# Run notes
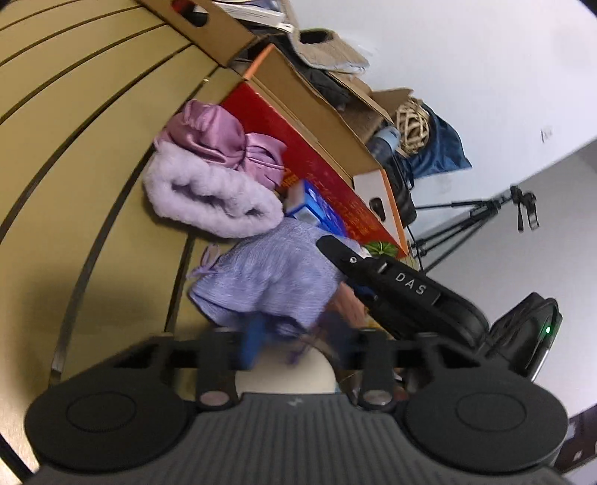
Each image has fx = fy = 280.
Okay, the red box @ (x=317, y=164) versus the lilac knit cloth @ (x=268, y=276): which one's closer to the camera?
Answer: The lilac knit cloth.
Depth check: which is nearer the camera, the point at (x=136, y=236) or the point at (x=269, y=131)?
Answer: The point at (x=136, y=236).
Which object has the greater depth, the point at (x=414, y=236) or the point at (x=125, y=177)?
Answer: The point at (x=414, y=236).
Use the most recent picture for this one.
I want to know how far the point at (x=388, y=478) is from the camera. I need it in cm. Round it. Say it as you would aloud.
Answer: Three centimetres.
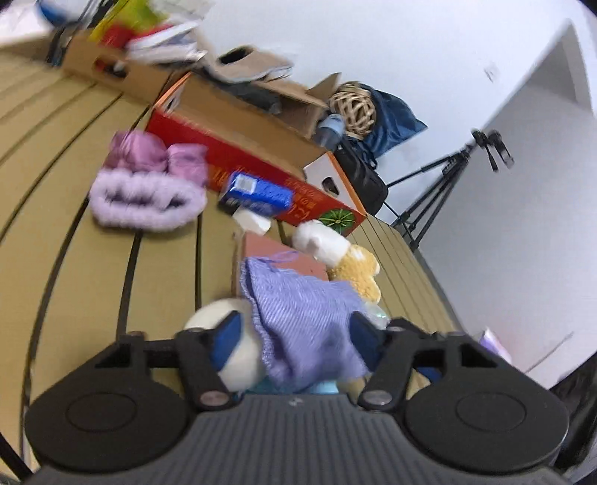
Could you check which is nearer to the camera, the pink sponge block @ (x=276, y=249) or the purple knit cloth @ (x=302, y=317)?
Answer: The purple knit cloth.
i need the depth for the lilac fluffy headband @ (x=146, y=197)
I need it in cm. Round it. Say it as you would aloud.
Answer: Nineteen centimetres.
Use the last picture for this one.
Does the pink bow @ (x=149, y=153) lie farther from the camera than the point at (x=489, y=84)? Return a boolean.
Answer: False
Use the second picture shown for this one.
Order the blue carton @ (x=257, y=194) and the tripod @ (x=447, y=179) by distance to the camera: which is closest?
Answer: The blue carton.
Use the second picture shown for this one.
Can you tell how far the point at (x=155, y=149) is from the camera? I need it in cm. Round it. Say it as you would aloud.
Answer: Twenty-three centimetres.
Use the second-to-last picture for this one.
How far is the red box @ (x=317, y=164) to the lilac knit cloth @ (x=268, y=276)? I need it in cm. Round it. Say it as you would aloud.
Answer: Fifteen centimetres.
